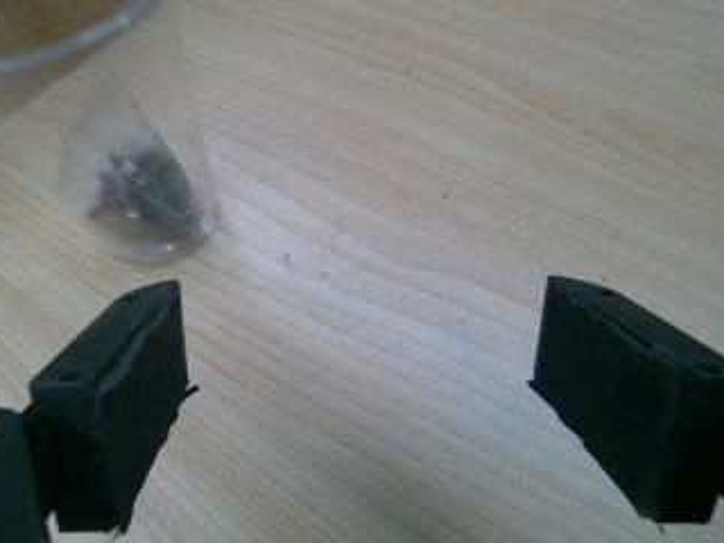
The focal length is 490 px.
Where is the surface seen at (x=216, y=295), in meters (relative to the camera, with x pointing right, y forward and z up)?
(-0.053, 0.174, -0.009)

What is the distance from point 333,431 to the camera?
0.15 metres

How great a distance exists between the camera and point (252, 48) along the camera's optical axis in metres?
0.25

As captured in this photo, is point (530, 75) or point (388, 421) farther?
point (530, 75)

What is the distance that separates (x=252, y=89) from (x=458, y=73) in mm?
98

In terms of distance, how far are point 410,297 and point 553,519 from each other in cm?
7.8

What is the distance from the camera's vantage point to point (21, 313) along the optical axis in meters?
0.17

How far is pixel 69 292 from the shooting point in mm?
172

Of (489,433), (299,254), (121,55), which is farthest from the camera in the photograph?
(299,254)

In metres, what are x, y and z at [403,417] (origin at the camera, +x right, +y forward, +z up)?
(0.013, 0.154, -0.045)

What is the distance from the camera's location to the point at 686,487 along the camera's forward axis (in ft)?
0.23

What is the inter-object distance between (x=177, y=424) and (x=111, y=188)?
0.07 meters

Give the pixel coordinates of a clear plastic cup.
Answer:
(84, 136)

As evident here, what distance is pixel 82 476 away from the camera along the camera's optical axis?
6.1cm

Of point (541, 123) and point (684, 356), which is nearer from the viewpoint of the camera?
point (684, 356)

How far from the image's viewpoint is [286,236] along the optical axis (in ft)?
0.61

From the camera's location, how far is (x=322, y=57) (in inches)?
9.55

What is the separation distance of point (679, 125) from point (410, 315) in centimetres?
15.0
